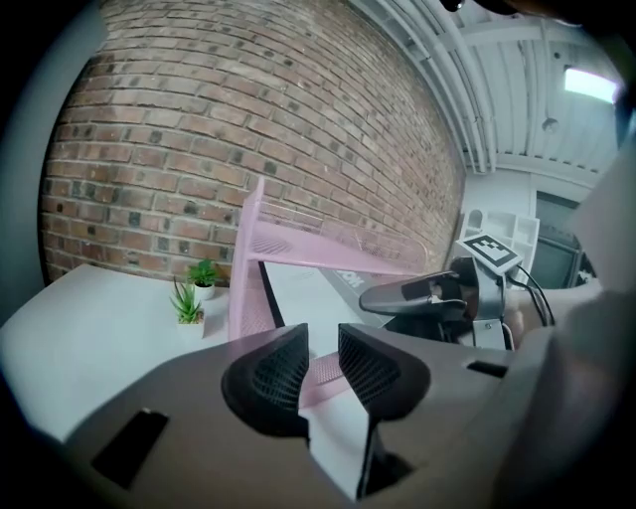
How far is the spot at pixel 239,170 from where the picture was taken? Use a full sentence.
The distance between the lens and the spot at pixel 239,170 is 37.0 cm.
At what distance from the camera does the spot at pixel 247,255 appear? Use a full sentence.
Along the camera's viewing axis, the spot at pixel 247,255 is 7.5 cm out.
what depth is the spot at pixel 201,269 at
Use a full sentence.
From where the picture was taken, the spot at pixel 201,269 is about 33.1 cm away.
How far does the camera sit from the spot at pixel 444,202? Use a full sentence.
The spot at pixel 444,202 has a depth from the camera of 124.0 cm.
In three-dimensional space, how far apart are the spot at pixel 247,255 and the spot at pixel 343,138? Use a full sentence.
The distance separating the spot at pixel 247,255 and the spot at pixel 343,138 is roughly 63.1 cm.
